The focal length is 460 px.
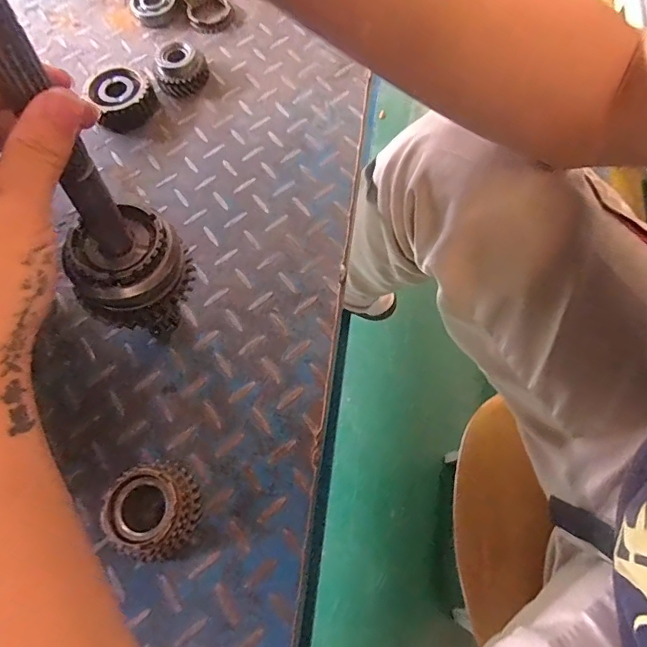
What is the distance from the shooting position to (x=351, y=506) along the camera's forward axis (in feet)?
3.102

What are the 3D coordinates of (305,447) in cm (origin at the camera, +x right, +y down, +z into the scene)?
(-1.4, 9.2, 34.0)

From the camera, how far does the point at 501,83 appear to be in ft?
0.858

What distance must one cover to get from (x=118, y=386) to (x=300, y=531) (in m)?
0.182

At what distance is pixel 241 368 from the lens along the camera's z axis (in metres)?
0.368

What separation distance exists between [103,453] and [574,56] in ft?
1.304

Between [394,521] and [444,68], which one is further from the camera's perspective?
[394,521]

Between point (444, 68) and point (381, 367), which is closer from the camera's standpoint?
point (444, 68)

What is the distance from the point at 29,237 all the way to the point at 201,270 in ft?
0.746

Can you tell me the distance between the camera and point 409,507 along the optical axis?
97.5 cm

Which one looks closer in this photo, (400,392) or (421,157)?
(421,157)

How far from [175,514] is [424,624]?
0.789 m

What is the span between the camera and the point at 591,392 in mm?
420

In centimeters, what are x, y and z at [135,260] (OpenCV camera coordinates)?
(-11.6, -3.9, 28.5)

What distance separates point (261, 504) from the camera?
324mm

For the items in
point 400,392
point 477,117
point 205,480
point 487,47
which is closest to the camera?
point 487,47

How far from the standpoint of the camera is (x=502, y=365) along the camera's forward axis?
44.7 cm

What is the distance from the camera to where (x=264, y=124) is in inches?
18.69

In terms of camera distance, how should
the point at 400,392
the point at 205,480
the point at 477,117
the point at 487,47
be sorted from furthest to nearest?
the point at 400,392 → the point at 205,480 → the point at 477,117 → the point at 487,47

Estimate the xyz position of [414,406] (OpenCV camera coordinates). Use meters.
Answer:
(0.207, 0.189, 1.047)

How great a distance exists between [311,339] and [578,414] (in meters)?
0.267

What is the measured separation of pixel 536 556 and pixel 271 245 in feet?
1.523

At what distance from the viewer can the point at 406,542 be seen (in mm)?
951
